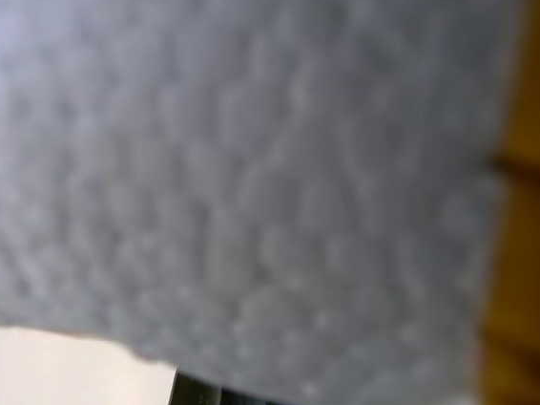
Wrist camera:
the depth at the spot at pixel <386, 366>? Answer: The camera is 4.9cm from the spot at pixel <386, 366>.
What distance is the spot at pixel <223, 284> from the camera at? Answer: Close to 4.7cm.
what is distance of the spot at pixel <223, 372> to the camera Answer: 5.7cm from the camera.
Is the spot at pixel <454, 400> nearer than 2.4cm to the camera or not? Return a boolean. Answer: False
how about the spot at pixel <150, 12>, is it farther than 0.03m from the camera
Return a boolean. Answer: True
